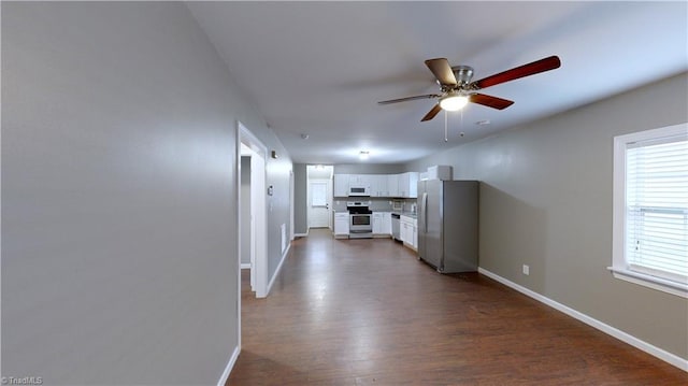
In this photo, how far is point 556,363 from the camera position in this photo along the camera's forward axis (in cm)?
228

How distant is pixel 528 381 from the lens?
2.07 metres

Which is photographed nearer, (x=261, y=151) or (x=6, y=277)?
(x=6, y=277)

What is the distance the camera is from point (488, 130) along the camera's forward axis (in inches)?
169

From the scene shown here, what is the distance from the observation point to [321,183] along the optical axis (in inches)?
436

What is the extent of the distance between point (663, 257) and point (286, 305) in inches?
151

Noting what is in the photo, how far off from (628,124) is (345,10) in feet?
9.92

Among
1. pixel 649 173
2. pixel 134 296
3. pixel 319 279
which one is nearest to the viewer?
pixel 134 296

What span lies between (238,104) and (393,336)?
8.77 ft

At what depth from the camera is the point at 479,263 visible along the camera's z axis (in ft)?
16.3

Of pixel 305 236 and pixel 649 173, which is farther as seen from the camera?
pixel 305 236

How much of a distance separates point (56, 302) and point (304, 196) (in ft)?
26.5

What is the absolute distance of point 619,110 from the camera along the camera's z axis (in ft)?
8.85

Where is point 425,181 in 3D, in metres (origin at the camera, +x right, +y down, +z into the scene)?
(1.70, -0.25, 5.62)

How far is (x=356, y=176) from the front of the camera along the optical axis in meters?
8.65

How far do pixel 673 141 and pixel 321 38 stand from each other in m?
3.10

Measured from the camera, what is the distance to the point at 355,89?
8.39 feet

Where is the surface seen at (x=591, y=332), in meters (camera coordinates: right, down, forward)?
(2.58, 1.45, 2.79)

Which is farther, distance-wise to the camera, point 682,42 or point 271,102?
point 271,102

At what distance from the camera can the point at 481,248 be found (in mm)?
4938

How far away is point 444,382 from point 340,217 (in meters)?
6.52

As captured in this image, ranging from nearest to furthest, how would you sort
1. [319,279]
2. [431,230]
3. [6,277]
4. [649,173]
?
[6,277]
[649,173]
[319,279]
[431,230]

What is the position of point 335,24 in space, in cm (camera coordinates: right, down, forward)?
(-5, -99, 158)
